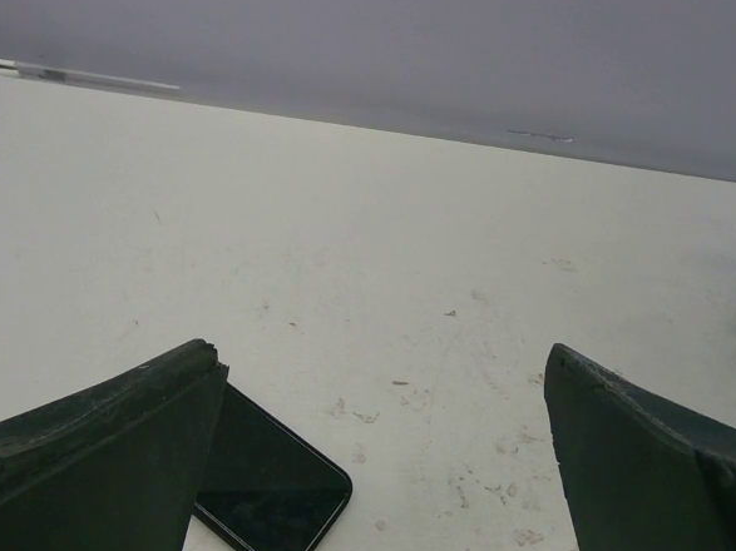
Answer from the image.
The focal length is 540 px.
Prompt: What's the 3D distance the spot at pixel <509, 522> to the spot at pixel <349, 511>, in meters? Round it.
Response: ~0.11 m

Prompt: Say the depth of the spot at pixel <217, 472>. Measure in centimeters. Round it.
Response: I'd say 33 cm.

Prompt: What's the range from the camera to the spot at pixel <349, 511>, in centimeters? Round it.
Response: Estimated at 34 cm.

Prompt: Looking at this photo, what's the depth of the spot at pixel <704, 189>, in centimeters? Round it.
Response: The camera is 74 cm from the spot at pixel <704, 189>.

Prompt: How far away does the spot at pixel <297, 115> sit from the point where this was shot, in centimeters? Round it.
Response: Somewhere near 70 cm.

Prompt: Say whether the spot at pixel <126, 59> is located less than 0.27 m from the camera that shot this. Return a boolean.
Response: False

